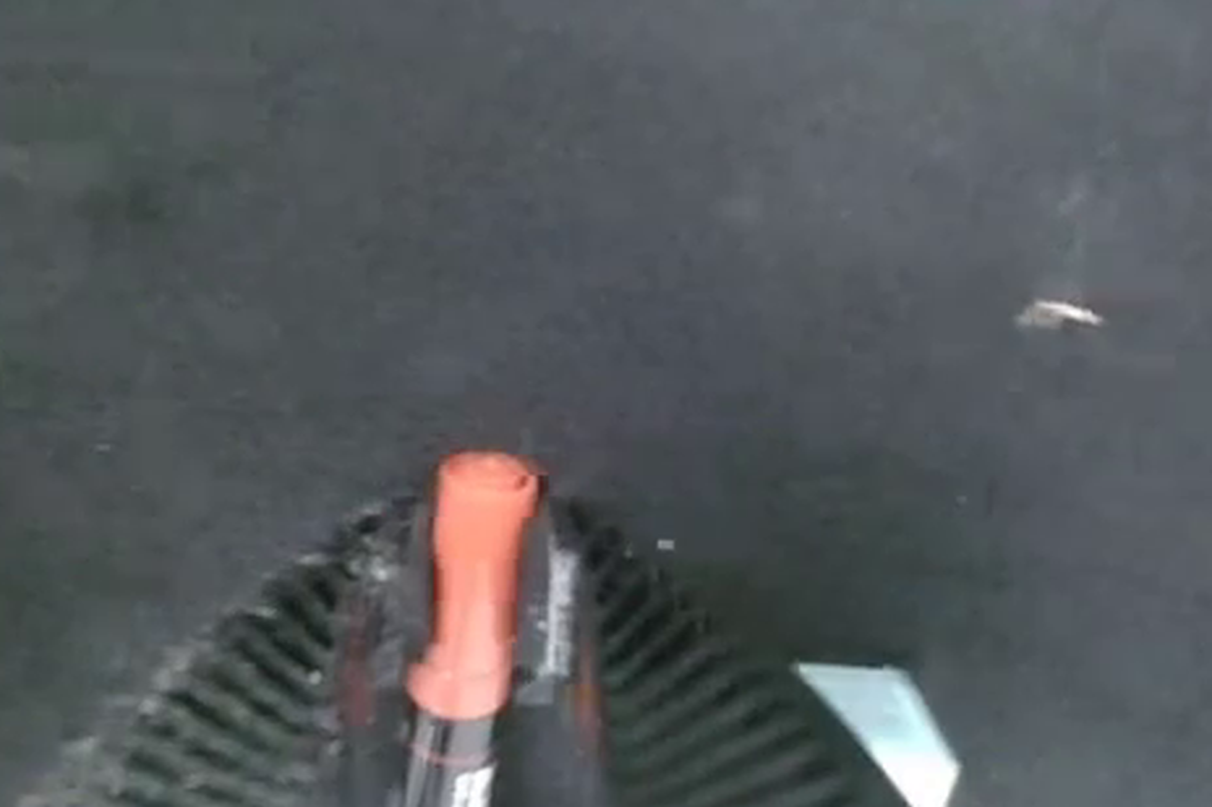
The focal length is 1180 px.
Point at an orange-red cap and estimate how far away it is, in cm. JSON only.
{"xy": [468, 591], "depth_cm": 12.1}
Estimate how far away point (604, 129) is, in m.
0.108
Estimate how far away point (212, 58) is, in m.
0.107
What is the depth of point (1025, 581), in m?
0.125
